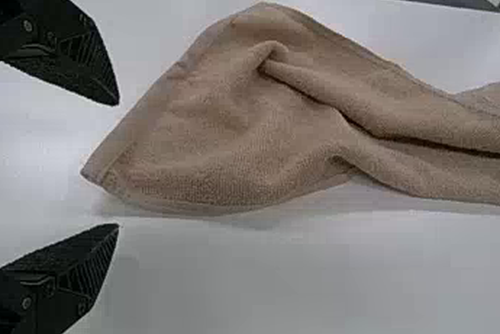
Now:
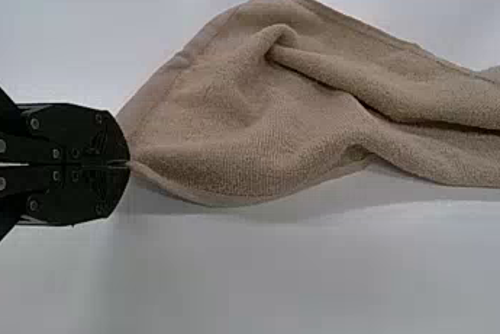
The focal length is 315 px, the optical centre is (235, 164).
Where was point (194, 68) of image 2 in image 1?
[191, 80]
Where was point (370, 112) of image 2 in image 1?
[352, 126]
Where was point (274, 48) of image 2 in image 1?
[266, 62]
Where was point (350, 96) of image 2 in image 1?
[335, 110]
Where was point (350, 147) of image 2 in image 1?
[332, 160]
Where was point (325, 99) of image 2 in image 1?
[312, 113]
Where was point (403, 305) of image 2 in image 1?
[373, 305]
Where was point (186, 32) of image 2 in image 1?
[182, 41]
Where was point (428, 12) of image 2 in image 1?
[411, 33]
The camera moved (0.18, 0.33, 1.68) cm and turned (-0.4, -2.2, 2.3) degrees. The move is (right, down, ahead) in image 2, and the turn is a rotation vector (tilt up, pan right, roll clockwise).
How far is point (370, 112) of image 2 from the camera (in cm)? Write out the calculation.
Same point in image 1: (352, 126)
Lens distortion: small
Corrected for the turn = (352, 126) rotated by (0.4, 2.2, -2.3) degrees = (364, 118)
Disparity in x = 364 - 370 = -6 px, too small to triangulate
Estimated depth ≈ 26.1 cm
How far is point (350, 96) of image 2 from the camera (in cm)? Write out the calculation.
Same point in image 1: (335, 110)
Lens distortion: small
Corrected for the turn = (335, 110) rotated by (0.4, 2.2, -2.3) degrees = (346, 103)
Disparity in y = 103 - 96 = 7 px, too small to triangulate
Estimated depth ≈ 26.9 cm
